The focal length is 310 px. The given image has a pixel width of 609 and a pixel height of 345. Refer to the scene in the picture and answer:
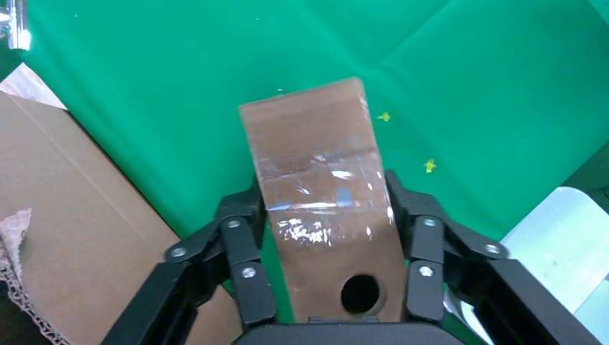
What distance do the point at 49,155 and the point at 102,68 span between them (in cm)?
12.4

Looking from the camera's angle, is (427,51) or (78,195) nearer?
(78,195)

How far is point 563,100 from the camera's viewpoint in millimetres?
400

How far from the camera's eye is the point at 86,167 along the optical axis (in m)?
0.306

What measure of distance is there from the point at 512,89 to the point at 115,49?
1.561 feet

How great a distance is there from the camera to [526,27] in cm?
38.7

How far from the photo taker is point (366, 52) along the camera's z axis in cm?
37.1

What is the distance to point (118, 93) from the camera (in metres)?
0.347

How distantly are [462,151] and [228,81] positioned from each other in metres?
0.298

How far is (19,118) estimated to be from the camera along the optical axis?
0.887ft

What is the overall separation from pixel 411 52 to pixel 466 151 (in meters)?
0.142

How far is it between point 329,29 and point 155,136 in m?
0.237

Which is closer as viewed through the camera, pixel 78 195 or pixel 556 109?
pixel 78 195

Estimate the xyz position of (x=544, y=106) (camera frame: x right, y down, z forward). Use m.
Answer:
(0.308, -0.091, 0.398)

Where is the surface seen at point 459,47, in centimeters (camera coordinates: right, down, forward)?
(18.9, -15.8, 38.1)

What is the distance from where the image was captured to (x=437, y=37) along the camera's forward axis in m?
0.378

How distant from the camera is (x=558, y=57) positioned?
0.394 meters

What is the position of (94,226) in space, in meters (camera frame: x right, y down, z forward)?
(-0.178, 0.042, 0.261)

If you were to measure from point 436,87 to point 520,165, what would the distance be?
153 millimetres

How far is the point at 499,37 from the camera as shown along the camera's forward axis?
38.5 cm

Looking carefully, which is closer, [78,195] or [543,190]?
[78,195]
